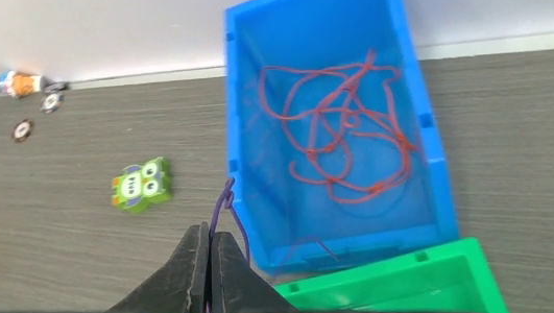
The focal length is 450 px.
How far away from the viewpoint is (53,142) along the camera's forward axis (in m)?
0.610

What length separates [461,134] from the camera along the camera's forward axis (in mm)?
425

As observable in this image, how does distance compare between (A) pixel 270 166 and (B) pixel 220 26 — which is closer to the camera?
(A) pixel 270 166

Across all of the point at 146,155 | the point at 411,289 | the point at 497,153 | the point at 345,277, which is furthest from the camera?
the point at 146,155

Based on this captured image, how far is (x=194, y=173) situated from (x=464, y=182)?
0.882ft

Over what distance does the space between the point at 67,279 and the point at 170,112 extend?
236 millimetres

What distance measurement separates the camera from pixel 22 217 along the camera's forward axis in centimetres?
56.1

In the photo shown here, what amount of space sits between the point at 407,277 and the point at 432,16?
0.855ft

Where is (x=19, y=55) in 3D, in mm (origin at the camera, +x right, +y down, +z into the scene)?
(-382, -150, 634)

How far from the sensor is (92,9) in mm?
524

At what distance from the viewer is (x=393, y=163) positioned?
425mm

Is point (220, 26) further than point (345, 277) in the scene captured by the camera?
Yes

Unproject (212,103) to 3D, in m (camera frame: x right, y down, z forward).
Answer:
(-0.079, -0.063, 0.540)

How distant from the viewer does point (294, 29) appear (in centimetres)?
44.6

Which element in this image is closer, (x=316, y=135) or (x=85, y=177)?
(x=316, y=135)

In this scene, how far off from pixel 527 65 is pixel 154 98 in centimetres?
40.5

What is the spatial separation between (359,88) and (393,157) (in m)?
0.084

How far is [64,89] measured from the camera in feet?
2.174

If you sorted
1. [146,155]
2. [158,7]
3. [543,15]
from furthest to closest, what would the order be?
1. [146,155]
2. [158,7]
3. [543,15]

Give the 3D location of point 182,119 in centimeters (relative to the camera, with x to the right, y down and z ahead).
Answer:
(-11.7, -4.5, 54.5)

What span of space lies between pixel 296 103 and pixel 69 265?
322mm

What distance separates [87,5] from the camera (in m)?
0.518

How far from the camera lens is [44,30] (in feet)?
1.881
